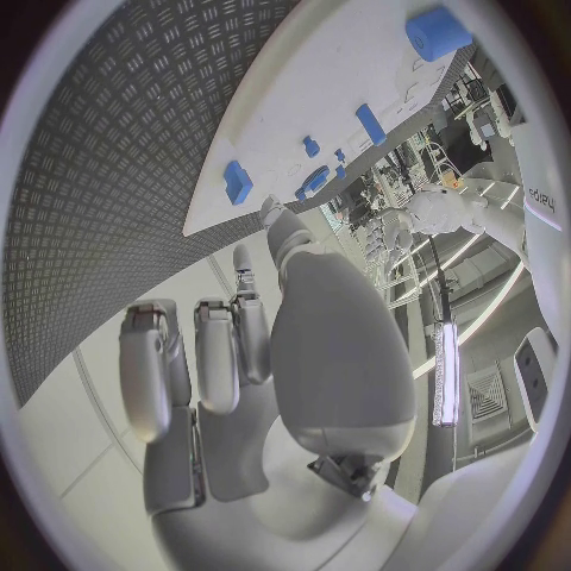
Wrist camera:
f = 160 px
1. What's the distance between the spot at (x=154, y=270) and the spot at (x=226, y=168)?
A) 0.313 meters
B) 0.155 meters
B
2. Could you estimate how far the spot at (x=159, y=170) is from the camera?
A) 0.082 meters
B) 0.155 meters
A
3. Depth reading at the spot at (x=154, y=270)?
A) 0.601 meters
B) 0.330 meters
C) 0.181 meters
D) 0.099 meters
C
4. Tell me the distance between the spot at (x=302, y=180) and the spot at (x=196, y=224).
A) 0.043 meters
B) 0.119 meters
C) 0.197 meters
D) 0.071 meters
C
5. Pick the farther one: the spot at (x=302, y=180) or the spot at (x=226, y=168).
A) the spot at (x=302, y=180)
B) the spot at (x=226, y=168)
A
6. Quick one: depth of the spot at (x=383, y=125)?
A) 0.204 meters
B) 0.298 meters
A
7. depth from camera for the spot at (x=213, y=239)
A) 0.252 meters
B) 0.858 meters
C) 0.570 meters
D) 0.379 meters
A
